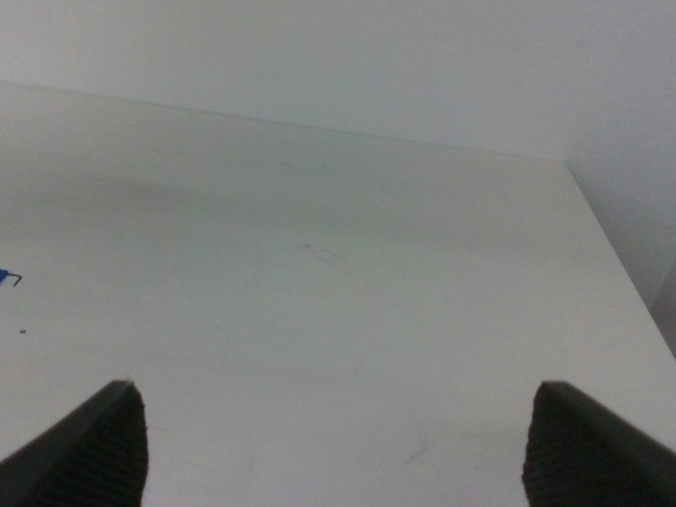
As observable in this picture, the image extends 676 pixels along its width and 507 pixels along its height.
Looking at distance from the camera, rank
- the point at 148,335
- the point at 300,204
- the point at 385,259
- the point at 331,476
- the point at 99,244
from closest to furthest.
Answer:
the point at 331,476 < the point at 148,335 < the point at 99,244 < the point at 385,259 < the point at 300,204

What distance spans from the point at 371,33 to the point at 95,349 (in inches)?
15.66

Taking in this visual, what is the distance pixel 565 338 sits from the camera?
0.394 metres

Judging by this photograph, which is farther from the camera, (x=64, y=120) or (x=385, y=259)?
(x=64, y=120)

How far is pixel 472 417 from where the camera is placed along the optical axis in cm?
32.4

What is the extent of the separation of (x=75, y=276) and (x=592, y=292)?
0.337 metres

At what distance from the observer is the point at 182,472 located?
0.878 ft

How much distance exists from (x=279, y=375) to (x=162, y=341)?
6.6cm

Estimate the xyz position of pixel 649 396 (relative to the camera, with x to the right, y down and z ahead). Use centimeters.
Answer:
(17.0, 7.8, 36.0)

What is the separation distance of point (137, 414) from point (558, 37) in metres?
0.576

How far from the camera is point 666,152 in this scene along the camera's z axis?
640 millimetres

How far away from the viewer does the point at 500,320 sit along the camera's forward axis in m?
0.400

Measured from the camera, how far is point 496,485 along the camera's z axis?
290mm

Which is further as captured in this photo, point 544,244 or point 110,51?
point 110,51

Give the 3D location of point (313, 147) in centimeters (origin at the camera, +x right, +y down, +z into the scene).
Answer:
(-2.3, -10.0, 59.5)

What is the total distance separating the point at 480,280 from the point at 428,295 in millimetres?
46

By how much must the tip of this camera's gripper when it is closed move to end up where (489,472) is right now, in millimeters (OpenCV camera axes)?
(69, 67, 176)

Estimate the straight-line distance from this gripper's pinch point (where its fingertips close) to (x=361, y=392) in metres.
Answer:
0.211

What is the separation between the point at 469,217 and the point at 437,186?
5.5cm

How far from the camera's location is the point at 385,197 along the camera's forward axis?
52.3cm

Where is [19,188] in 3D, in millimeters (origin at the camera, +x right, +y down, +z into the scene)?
(-232, -48, 452)

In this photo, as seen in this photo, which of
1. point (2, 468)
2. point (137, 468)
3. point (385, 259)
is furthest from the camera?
point (385, 259)

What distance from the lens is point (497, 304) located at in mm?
414

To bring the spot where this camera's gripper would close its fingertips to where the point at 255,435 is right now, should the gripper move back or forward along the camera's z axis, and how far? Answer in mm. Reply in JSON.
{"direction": "forward", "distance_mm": 172}

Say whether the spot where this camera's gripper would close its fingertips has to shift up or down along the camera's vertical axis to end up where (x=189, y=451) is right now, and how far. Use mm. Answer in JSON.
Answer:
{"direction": "down", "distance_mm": 55}

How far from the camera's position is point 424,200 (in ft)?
1.743
